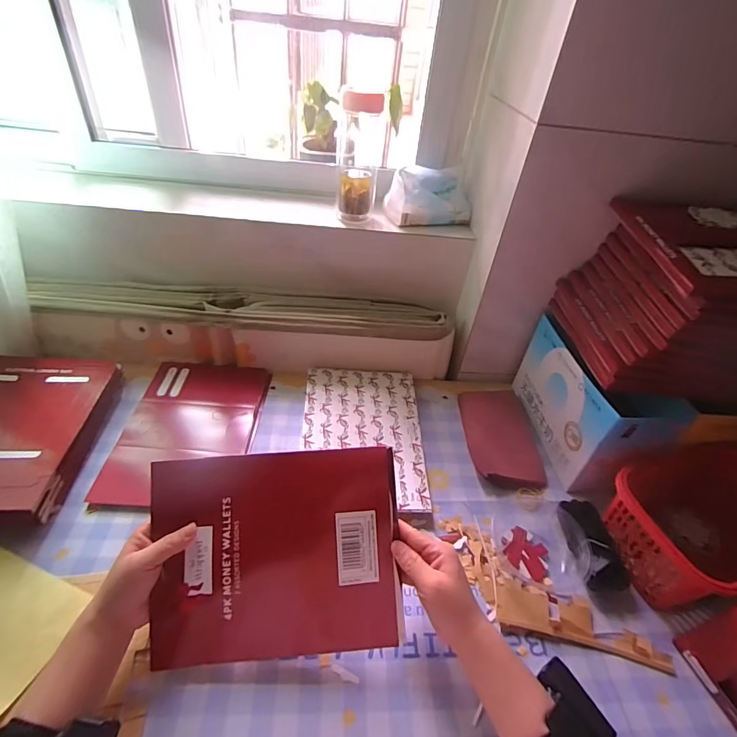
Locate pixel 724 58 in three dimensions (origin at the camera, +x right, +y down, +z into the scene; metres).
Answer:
(0.422, -0.369, 0.497)

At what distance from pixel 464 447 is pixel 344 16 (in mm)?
887

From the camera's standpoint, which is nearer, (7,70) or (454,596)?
(454,596)

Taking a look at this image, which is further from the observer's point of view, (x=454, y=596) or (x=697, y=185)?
(x=697, y=185)

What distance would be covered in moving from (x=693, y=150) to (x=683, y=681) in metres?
0.637

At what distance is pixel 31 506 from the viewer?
1.527 feet

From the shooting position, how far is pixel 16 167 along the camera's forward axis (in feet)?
1.890

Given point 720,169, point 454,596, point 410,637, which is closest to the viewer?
point 454,596

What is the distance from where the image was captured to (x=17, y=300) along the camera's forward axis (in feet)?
2.032

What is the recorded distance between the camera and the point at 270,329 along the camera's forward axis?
0.668m

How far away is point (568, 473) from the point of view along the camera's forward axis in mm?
595

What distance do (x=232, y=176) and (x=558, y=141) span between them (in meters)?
0.690

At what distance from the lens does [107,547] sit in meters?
0.486

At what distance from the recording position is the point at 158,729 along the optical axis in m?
0.370

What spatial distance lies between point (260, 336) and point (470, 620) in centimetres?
48.6

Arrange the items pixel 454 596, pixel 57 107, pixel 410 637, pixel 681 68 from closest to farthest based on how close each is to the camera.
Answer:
pixel 454 596
pixel 410 637
pixel 681 68
pixel 57 107

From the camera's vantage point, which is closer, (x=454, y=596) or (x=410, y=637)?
(x=454, y=596)

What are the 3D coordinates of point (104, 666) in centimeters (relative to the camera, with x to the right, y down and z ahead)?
(-22.6, 25.5, 35.8)

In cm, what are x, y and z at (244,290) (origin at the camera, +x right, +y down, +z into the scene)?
(-21.3, -13.4, 72.3)

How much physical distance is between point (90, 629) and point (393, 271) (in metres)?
0.772

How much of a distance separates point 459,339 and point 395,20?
2.205 ft

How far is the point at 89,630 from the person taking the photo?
0.360m

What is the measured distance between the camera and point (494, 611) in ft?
1.532
